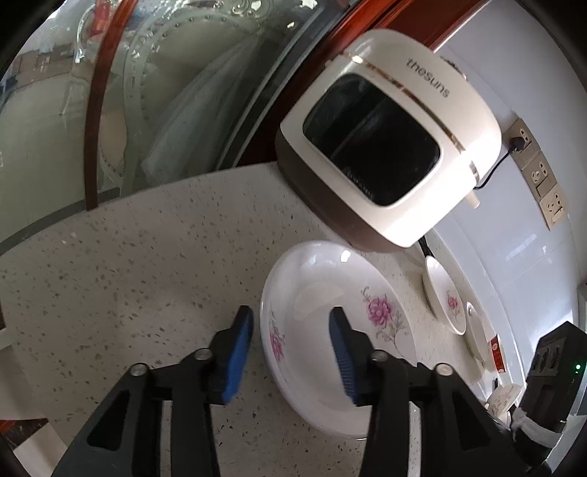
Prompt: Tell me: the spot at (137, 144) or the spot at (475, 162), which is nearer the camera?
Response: the spot at (475, 162)

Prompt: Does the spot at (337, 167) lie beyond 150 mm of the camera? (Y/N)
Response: Y

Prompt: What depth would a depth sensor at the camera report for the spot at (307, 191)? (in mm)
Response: ~247 mm

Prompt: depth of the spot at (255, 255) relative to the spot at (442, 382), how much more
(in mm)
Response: ~146 mm

